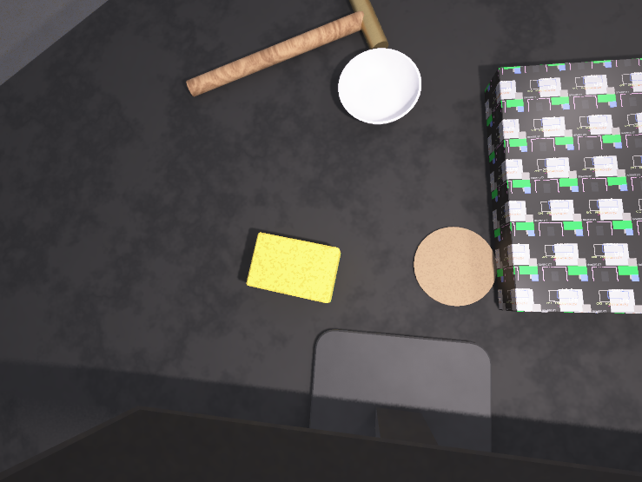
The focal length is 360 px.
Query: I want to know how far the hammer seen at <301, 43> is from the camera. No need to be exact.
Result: 21 inches
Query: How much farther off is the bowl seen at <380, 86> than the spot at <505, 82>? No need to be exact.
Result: 3 inches
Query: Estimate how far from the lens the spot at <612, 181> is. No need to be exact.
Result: 17 inches
